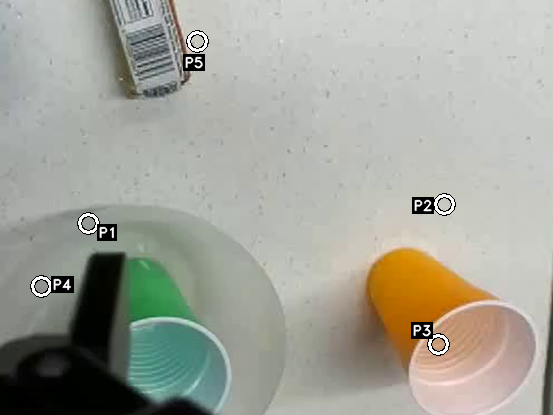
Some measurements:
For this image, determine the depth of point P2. around 643 millimeters
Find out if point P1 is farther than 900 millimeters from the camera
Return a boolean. false
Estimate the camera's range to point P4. around 576 millimeters
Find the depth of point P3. around 607 millimeters
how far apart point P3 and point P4 around 290 millimeters
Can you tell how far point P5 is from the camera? around 543 millimeters
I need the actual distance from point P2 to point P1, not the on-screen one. around 271 millimeters
